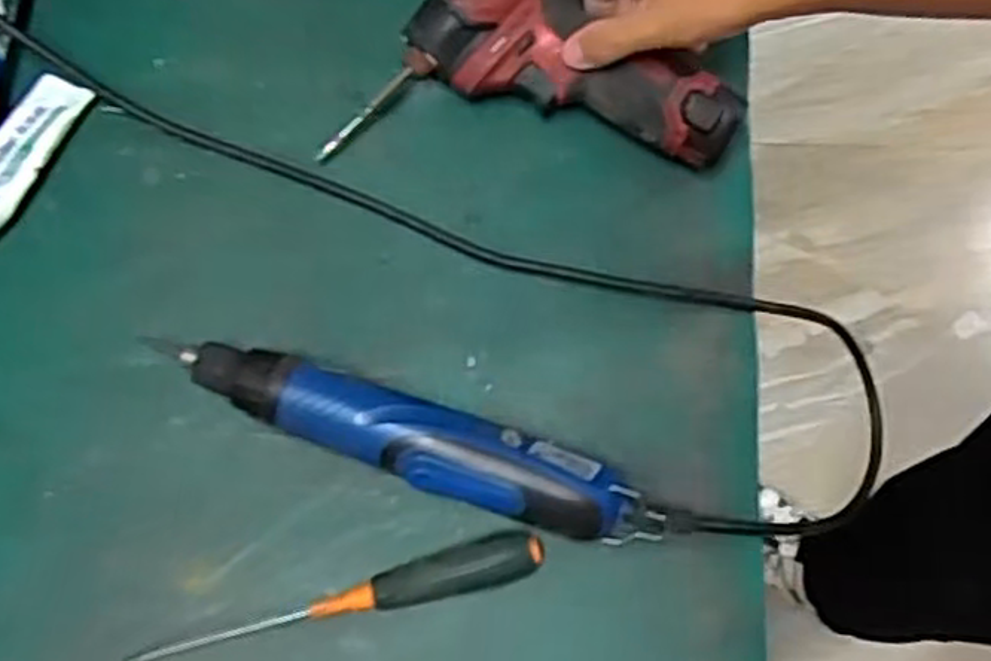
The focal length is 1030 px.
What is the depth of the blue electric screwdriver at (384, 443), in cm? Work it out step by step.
Edge pixels: (153, 344), (665, 520)
Actual span across the line of sight: about 28.5 cm
Span in the image = sqrt((665 - 153)^2 + (520 - 344)^2) = 541 px
Distance from the camera = focal length * actual span / span in the image = 1030 * 28.5 / 541 = 54.3 cm
